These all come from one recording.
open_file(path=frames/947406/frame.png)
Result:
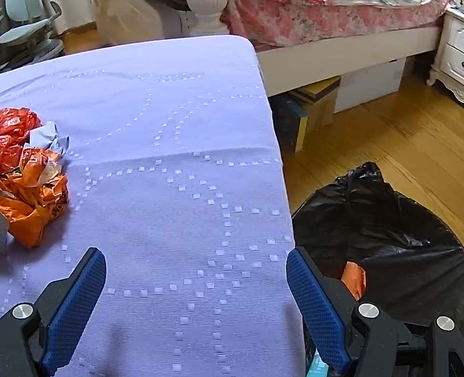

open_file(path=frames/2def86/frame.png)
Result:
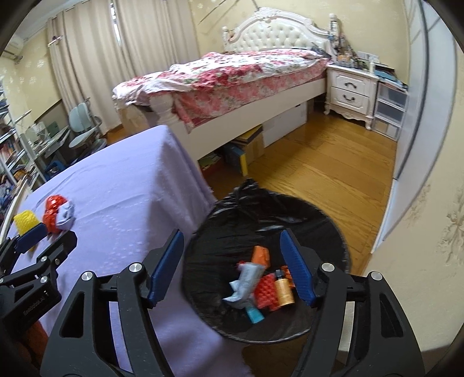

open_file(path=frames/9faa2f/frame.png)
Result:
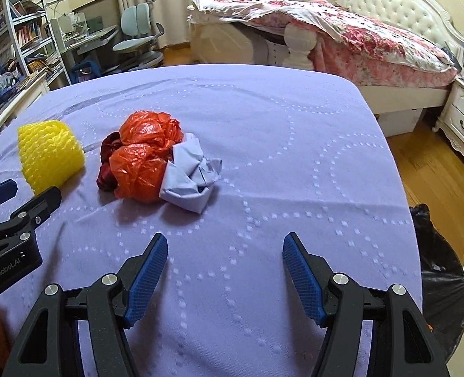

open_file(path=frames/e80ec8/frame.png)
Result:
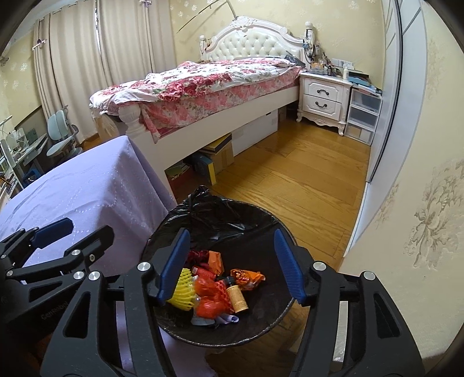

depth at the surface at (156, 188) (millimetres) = 460
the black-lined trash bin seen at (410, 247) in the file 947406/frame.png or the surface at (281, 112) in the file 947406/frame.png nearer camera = black-lined trash bin seen at (410, 247) in the file 947406/frame.png
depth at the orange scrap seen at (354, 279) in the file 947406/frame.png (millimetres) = 339
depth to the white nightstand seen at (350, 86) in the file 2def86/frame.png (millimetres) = 1205
